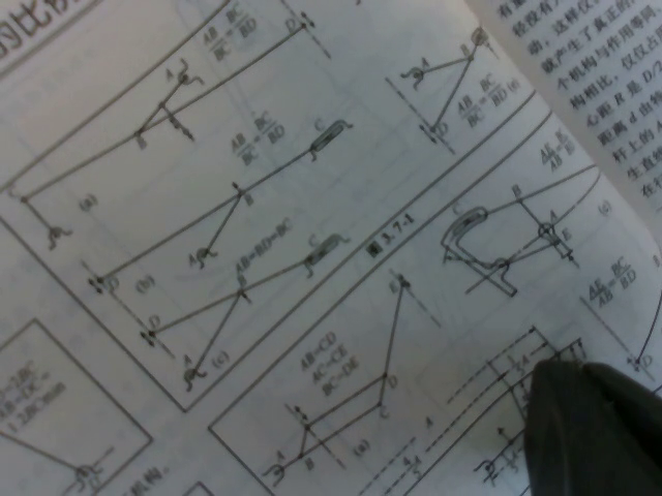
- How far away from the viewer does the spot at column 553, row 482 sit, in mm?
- approx. 97 millimeters
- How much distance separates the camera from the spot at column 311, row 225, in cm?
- approx. 11.3 centimeters
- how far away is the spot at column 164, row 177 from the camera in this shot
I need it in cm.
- approx. 10.9 centimeters
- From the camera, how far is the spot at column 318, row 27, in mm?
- approx. 114 millimeters
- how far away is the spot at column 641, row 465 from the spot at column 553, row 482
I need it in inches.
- approx. 0.8 inches
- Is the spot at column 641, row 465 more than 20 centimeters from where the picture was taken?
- no
